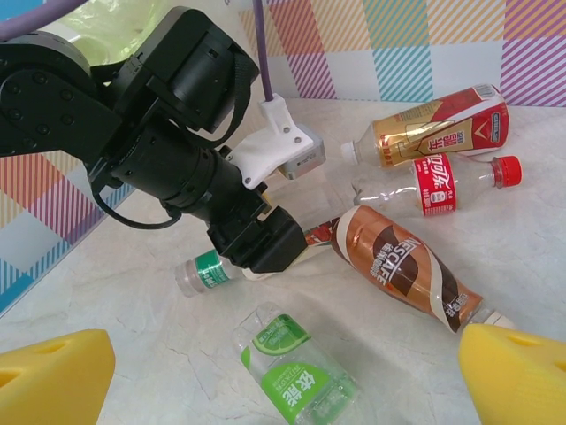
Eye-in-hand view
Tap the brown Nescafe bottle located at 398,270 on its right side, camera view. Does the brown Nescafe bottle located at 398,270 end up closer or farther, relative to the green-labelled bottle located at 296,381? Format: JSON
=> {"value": "closer"}
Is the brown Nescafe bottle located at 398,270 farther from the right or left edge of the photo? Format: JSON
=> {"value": "left"}
